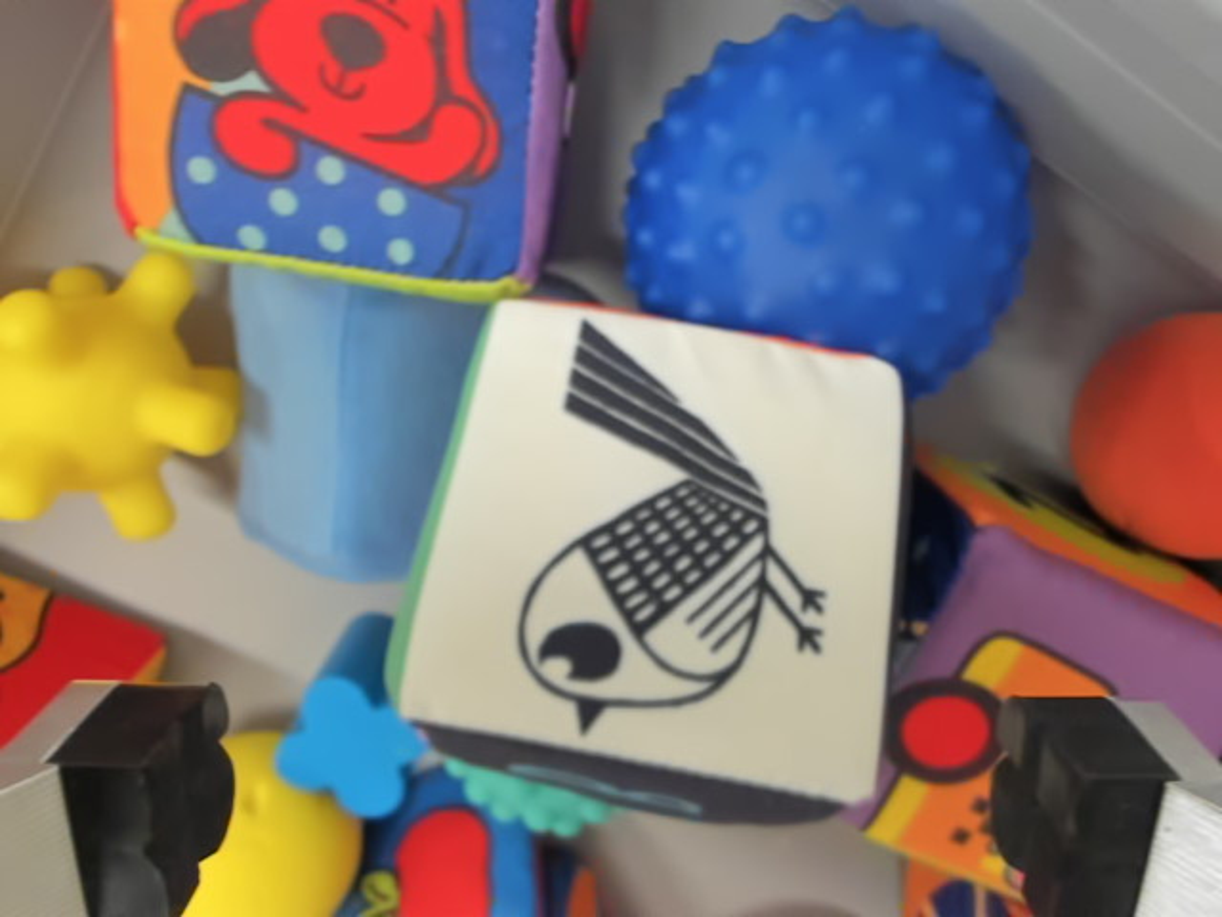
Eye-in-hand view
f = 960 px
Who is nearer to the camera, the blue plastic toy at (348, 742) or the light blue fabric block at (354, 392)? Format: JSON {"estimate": "light blue fabric block"}
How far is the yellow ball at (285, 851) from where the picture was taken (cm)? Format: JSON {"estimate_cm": 26.4}
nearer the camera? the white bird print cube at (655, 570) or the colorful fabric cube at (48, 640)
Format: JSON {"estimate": "white bird print cube"}
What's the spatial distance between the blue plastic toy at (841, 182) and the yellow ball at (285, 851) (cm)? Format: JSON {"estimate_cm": 22.2}
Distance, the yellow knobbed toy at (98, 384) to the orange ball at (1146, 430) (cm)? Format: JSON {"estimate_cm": 24.4}
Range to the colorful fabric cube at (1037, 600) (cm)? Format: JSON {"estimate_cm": 20.1}
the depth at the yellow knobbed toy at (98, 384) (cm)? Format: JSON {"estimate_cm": 22.8}
